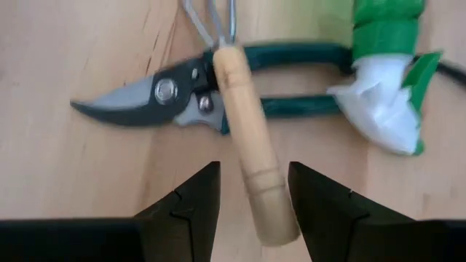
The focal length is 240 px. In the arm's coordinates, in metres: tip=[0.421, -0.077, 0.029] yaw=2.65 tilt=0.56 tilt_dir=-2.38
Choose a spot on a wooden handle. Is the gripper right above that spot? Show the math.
Wooden handle: at (250, 164)
Spot straight below the gripper: (256, 174)
Error right in the picture: about -0.006 m
Error up in the picture: about 0.003 m
Picture right, in the arm's axes = (cos(yaw), sin(yaw)) = (cos(2.65), sin(2.65)) = (-0.882, 0.472)
Picture up, in the arm's axes = (-sin(yaw), cos(yaw)) = (-0.472, -0.882)
Move = error right * picture right + error up * picture up = -0.006 * (-0.882, 0.472) + 0.003 * (-0.472, -0.882) = (0.004, -0.005) m
New position = tip + move = (0.421, -0.077) + (0.004, -0.005) = (0.425, -0.082) m
Distance to move = sqrt(0.004^2 + (-0.005)^2) = 0.006 m
Lined up (within 0.02 m)? 0.006 < 0.02, so yes
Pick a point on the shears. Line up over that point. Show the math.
Shears: at (175, 98)
Spot straight below the gripper: (256, 174)
Error right in the picture: about -0.040 m
Error up in the picture: about 0.041 m
Picture right, in the arm's axes = (cos(yaw), sin(yaw)) = (cos(2.65), sin(2.65)) = (-0.882, 0.472)
Picture up, in the arm's axes = (-sin(yaw), cos(yaw)) = (-0.472, -0.882)
Move = error right * picture right + error up * picture up = -0.040 * (-0.882, 0.472) + 0.041 * (-0.472, -0.882) = (0.016, -0.055) m
New position = tip + move = (0.421, -0.077) + (0.016, -0.055) = (0.437, -0.132) m
Distance to move = sqrt(0.016^2 + (-0.055)^2) = 0.057 m
Already lined up (within 0.02 m)? 0.057 >= 0.02, so no
